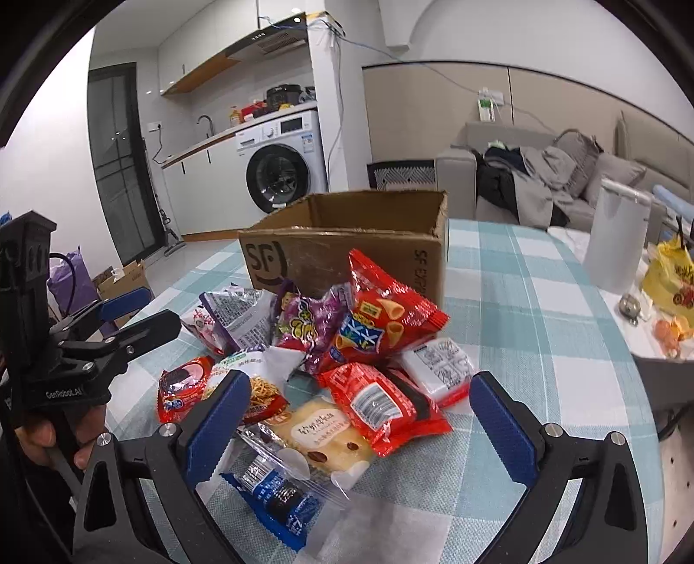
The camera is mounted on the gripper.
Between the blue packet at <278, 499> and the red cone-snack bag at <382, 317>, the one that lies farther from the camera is the red cone-snack bag.
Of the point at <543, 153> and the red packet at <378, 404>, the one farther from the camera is the point at <543, 153>.
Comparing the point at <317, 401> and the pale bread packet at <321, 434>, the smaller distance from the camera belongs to the pale bread packet at <321, 434>.
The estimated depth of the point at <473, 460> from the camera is 0.145m.
